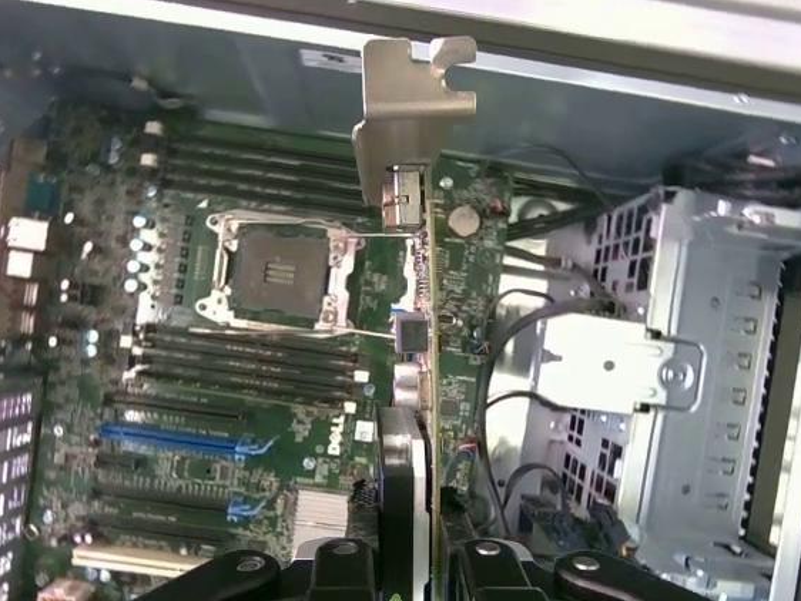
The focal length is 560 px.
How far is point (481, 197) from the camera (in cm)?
36.8
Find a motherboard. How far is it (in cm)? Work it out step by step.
Pixel: (231, 312)
Edge pixels: (25, 342), (475, 390)
Size in pixels = √((475 - 25)² + (390 - 342)²) = 453 px
Physical size ≈ 29.1 cm
Depth = focal length · physical size / size in pixels = 560 · 29.1 / 453 = 36.0 cm
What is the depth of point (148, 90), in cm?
32.4
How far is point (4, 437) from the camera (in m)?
0.330
